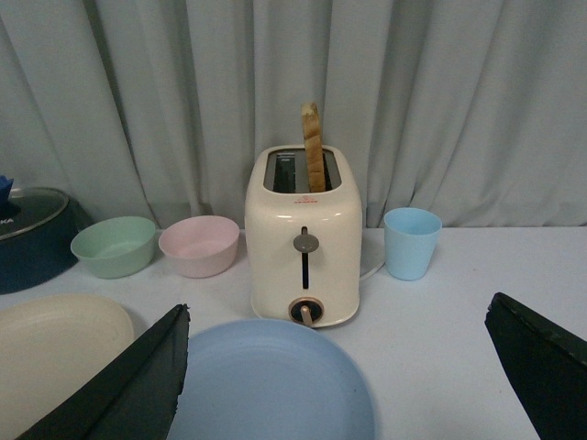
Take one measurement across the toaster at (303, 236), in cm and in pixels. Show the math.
Physical span ≈ 12.2 cm
Opposite edges: (246, 236), (361, 236)
Span in pixels = 361 - 246 = 115 px
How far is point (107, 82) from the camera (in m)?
0.481
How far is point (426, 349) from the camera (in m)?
0.408
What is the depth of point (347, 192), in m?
0.388
